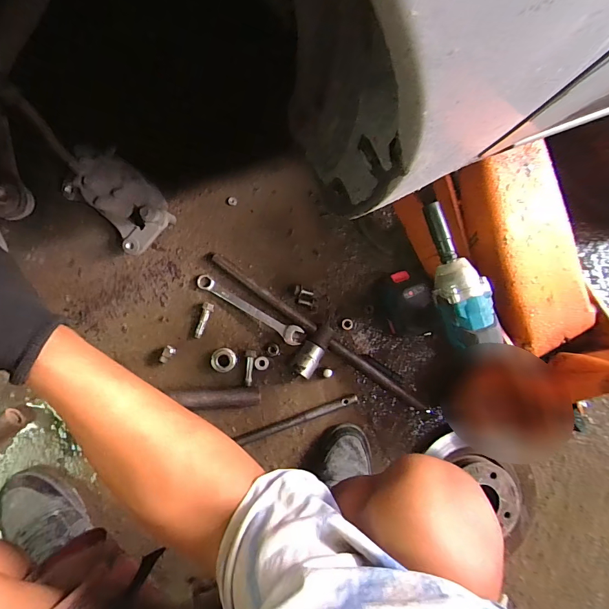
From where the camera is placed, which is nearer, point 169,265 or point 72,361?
point 72,361

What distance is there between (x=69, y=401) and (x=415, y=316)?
0.51 meters

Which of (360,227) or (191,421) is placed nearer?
(191,421)

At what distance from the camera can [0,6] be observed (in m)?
0.38

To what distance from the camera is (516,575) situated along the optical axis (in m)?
0.69

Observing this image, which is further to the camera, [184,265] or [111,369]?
[184,265]

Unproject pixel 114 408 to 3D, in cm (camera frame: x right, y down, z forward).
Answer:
(-14.1, 7.7, 27.4)

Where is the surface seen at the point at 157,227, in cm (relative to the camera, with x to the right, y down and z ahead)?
(-23.3, -12.2, 58.9)

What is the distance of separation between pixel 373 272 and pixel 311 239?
12.7 cm

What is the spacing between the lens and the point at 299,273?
2.224 ft

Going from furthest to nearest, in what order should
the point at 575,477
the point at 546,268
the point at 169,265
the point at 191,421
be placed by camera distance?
the point at 575,477
the point at 169,265
the point at 546,268
the point at 191,421

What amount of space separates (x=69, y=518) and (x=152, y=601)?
245 millimetres

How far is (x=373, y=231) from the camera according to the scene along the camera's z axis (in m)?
0.69

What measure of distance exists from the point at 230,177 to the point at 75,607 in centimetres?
60.6

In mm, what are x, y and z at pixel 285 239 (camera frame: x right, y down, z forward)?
(-35, -119, 680)

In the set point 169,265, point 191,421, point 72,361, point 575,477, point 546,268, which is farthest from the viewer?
point 575,477

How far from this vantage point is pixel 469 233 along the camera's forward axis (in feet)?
1.85

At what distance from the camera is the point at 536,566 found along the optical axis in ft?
2.25

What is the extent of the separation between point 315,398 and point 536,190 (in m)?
0.47

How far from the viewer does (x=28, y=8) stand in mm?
403

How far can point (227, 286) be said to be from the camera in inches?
25.67

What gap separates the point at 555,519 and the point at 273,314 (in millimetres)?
642

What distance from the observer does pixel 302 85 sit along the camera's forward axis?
31.9cm
